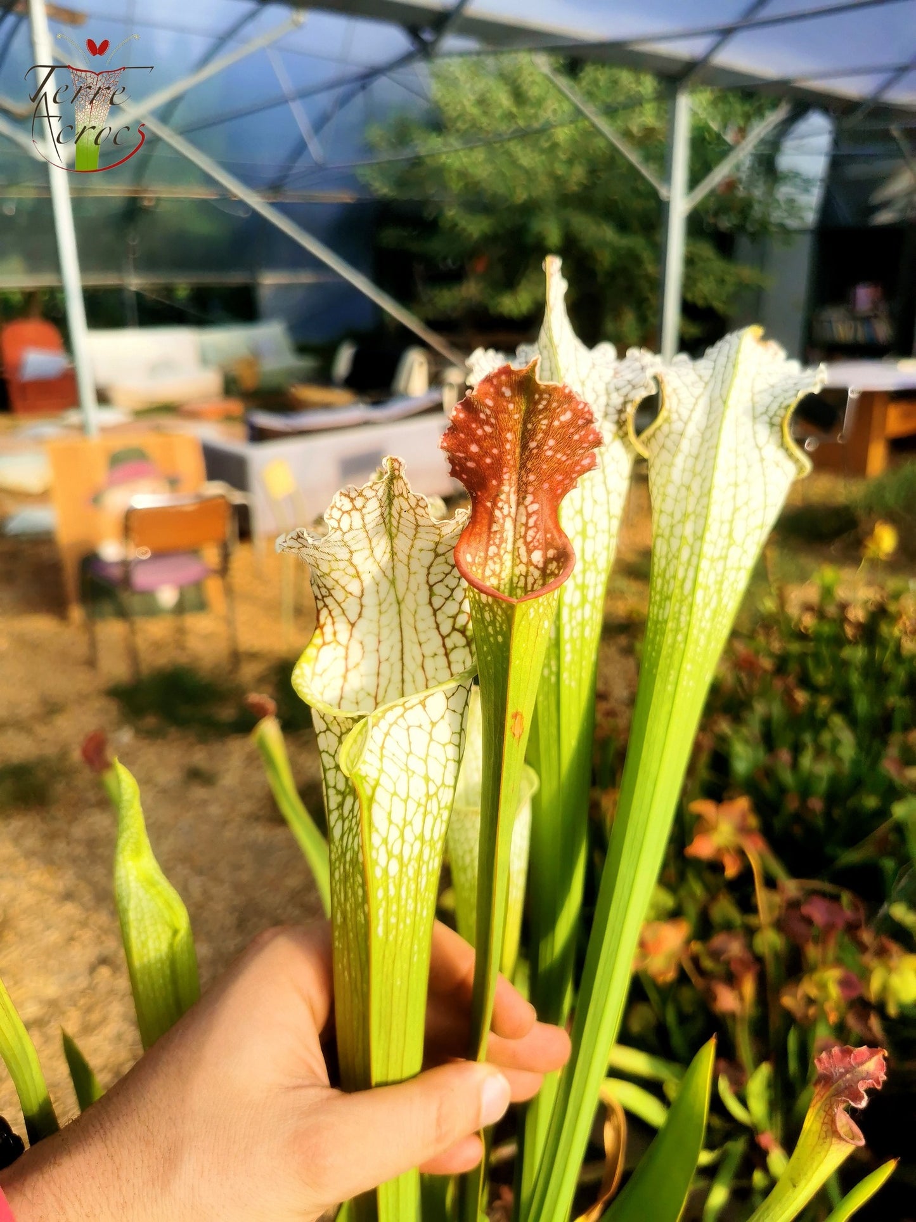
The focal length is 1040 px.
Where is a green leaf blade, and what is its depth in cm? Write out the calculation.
Position in the image: (150, 924)
Endpoints: (116, 760), (170, 1027)
Apparent size = sqrt((170 - 116)^2 + (1027 - 760)^2) = 272 px
Real size ≈ 8.9 cm
Distance = focal length * real size / apparent size = 1040 * 8.9 / 272 = 34.0 cm
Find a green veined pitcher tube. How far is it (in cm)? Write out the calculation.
Position in the image: (572, 666)
Endpoints: (520, 1202), (557, 263)
Apparent size = sqrt((557 - 520)^2 + (1202 - 263)^2) = 940 px
Real size ≈ 30.5 cm
Distance = focal length * real size / apparent size = 1040 * 30.5 / 940 = 33.7 cm
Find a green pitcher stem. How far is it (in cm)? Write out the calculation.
Position in the image: (499, 769)
Endpoints: (478, 1058), (515, 604)
Apparent size = sqrt((515 - 478)^2 + (1058 - 604)^2) = 456 px
Real size ≈ 12.5 cm
Distance = focal length * real size / apparent size = 1040 * 12.5 / 456 = 28.5 cm
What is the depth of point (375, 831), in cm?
29.9
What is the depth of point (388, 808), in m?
0.301
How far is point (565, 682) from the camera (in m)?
0.338
